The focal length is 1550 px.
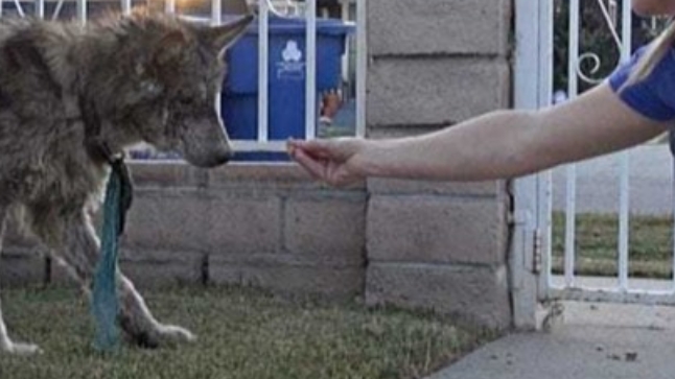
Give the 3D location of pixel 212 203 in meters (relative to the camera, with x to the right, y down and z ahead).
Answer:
(-0.53, 0.06, 6.60)

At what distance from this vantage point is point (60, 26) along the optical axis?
5523 mm

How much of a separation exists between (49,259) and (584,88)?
8.66ft

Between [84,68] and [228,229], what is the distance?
139cm

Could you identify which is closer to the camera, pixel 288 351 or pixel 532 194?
pixel 288 351

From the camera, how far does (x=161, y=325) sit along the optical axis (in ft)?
18.1

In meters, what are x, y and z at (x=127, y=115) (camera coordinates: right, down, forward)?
(-0.73, -0.26, 5.36)

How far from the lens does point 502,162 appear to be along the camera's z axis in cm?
411

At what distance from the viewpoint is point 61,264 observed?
18.8 feet

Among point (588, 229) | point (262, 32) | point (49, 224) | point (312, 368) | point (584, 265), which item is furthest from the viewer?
point (588, 229)

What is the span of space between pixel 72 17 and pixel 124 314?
2261 millimetres

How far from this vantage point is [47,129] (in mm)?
5363

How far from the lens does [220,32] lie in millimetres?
5339

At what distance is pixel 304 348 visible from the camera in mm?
5018

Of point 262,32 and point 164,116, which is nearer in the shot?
point 164,116

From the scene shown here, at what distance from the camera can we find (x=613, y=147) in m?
4.02

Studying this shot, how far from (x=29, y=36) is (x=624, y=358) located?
244cm

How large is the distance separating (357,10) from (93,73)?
1407mm

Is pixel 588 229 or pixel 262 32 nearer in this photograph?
pixel 262 32

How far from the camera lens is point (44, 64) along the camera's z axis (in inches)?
214

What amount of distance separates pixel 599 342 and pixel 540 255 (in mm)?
453

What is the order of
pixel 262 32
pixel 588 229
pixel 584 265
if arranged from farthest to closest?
pixel 588 229
pixel 584 265
pixel 262 32

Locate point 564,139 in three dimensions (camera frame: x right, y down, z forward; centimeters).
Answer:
(59, -13, 403)
